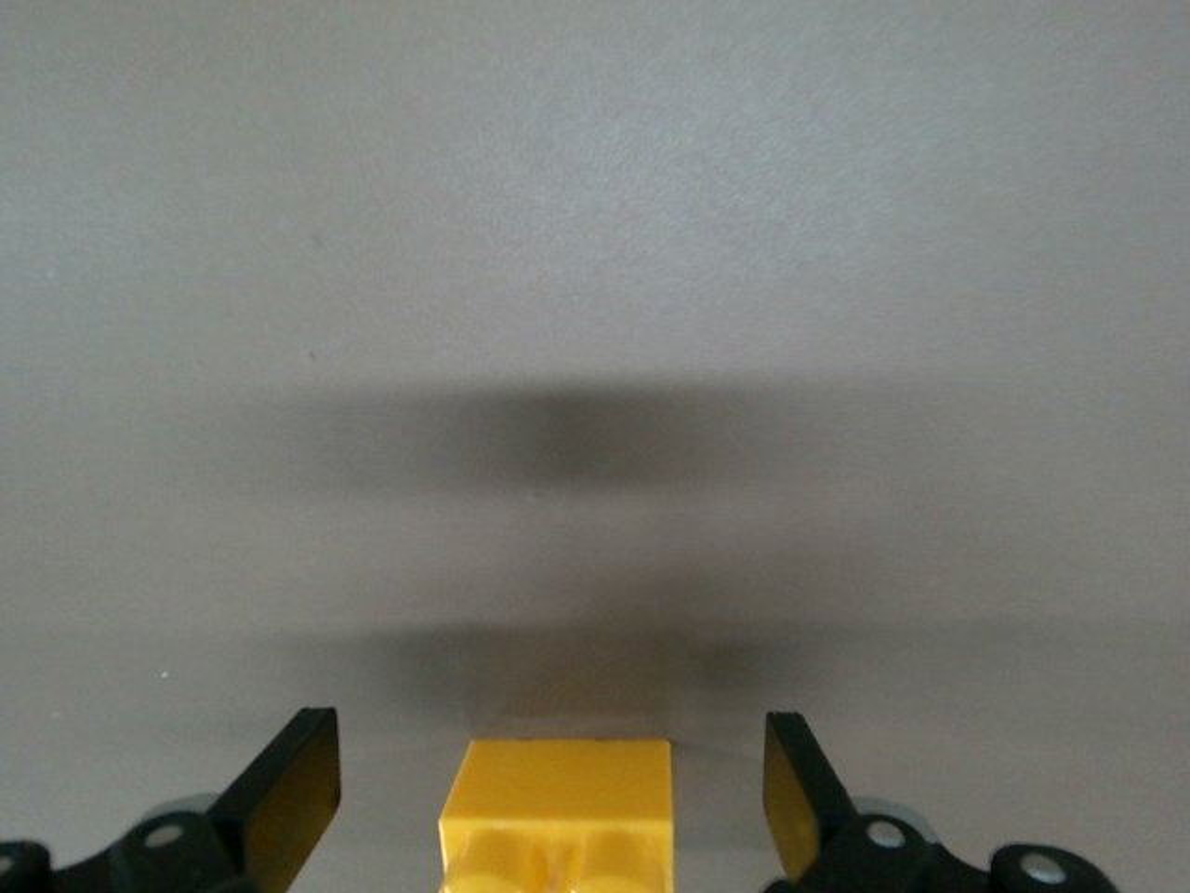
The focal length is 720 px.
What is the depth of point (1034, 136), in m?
0.180
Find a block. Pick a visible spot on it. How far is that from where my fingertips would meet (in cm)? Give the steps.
Where the fingertips would meet: at (555, 727), depth ≈ 16.4 cm
Block: at (560, 812), depth ≈ 19.0 cm
Ahead = object depth - fingertip depth = 19.0 - 16.4 = 2.6 cm
Right of the fingertips ≈ 0.0 cm
Down from the fingertips ≈ 3.3 cm
Distance = √(ahead² + right² + down²) = √(2.6² + 0.0² + 3.3²) = 4.2 cm
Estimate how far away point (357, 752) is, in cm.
22.6
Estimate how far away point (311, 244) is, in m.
0.194
